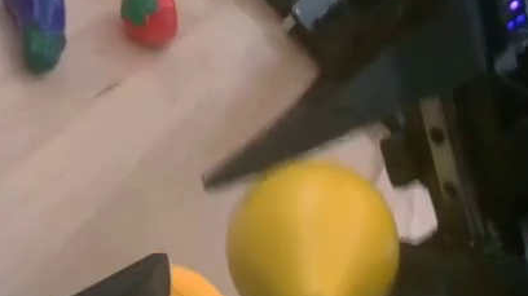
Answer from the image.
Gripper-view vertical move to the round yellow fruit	Up
